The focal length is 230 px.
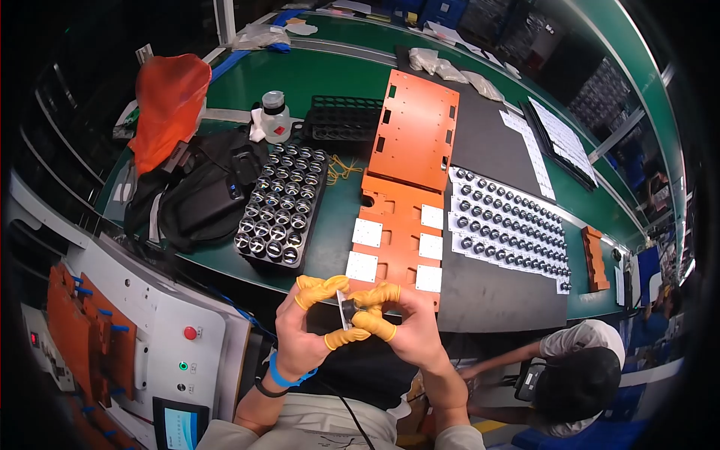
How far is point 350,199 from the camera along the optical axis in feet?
1.49

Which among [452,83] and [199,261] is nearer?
[199,261]

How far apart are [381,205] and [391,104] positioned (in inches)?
8.02

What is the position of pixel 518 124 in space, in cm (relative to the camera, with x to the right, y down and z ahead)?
(62.4, -37.5, 68.4)

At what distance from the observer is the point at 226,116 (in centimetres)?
47.3

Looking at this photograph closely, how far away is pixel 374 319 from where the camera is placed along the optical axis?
0.22 m

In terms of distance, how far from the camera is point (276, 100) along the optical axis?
380mm

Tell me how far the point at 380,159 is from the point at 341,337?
31.7 centimetres

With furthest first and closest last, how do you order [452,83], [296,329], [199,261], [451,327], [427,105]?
[452,83] → [427,105] → [451,327] → [199,261] → [296,329]

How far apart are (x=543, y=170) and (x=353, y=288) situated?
0.78 m

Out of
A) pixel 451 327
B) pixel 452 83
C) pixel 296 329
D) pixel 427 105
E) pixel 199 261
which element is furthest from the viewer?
pixel 452 83

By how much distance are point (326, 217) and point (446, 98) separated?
0.36 m

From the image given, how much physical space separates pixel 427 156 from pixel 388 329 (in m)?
0.34

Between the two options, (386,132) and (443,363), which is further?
(386,132)

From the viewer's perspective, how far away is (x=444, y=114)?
1.384 ft

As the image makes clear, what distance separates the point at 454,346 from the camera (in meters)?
0.81

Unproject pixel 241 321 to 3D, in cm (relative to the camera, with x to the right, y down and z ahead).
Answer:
(-29.9, 26.0, 49.1)

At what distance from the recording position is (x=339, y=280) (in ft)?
0.76

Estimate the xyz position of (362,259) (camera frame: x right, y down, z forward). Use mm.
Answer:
(7, 63, 371)

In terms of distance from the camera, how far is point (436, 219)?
0.42 m

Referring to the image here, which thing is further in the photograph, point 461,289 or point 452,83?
point 452,83

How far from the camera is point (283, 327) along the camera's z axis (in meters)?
0.21

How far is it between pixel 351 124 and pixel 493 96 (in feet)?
2.31
